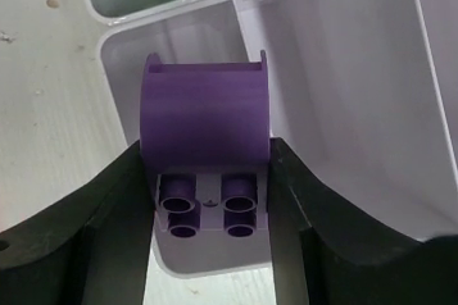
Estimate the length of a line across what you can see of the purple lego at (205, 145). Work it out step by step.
Physical size ~ 3.2 cm
Edges: (141, 145), (268, 145)
Apparent size = 268 - 141 = 127 px
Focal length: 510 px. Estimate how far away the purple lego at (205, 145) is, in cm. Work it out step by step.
Distance from the camera = focal length * physical size / apparent size = 510 * 3.2 / 127 = 12.9 cm
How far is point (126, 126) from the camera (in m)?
0.184
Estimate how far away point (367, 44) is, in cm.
19.0
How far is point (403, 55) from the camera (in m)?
0.169
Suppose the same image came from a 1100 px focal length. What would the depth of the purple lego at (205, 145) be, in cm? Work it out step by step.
Distance from the camera = focal length * physical size / apparent size = 1100 * 3.2 / 127 = 27.7 cm
